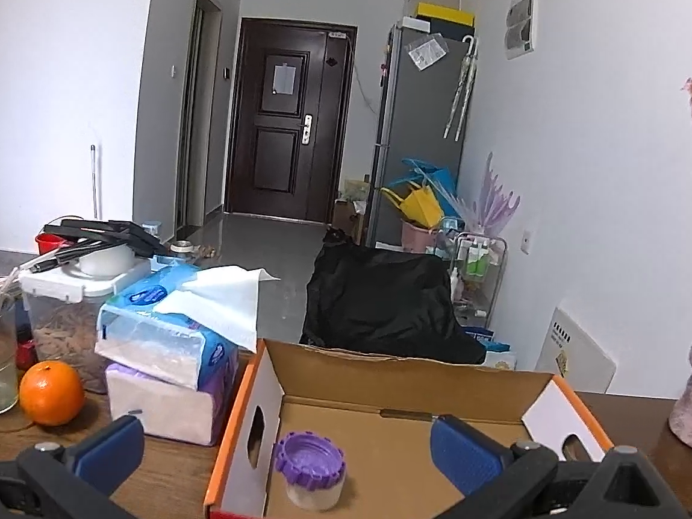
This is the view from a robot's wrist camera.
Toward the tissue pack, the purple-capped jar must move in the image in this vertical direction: up.
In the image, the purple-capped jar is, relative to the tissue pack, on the right.
